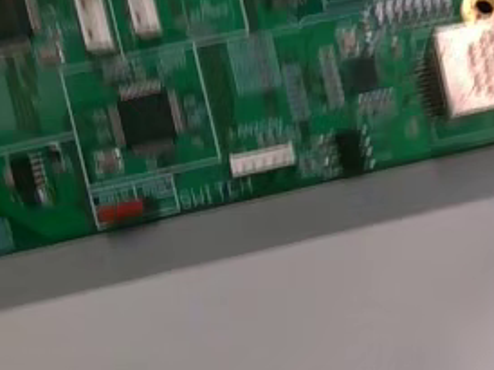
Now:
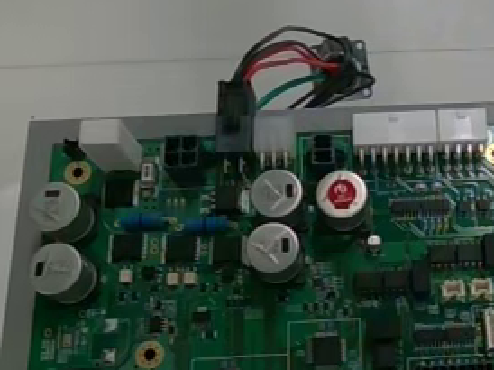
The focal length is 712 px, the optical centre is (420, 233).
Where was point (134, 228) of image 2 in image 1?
out of view
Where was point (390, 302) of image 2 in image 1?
out of view
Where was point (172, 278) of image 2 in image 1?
out of view
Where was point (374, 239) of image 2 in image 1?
out of view
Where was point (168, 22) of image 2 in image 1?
out of view
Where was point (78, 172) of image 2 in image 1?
out of view
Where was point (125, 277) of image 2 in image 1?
out of view
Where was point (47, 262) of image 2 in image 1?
out of view
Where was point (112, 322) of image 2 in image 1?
out of view
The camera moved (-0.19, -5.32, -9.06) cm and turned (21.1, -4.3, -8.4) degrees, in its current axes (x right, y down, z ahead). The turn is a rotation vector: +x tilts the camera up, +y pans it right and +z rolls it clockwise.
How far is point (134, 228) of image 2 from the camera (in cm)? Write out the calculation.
Match in image 1: out of view, so can't triangulate
Estimated depth: about 25.6 cm
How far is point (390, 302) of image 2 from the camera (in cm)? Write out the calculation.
Match in image 1: out of view, so can't triangulate
Estimated depth: about 25.3 cm
